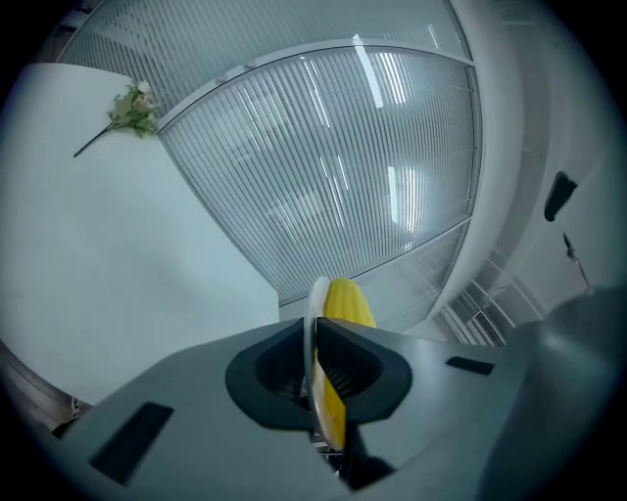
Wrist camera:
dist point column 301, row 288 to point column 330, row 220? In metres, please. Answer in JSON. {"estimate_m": 0.457}
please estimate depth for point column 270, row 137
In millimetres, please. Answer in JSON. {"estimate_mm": 411}
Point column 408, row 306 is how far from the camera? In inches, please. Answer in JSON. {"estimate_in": 59.6}
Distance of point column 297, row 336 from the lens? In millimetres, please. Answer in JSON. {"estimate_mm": 89}
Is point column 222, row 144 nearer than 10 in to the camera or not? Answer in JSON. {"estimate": false}
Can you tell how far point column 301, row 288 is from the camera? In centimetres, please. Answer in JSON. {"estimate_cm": 87.6}
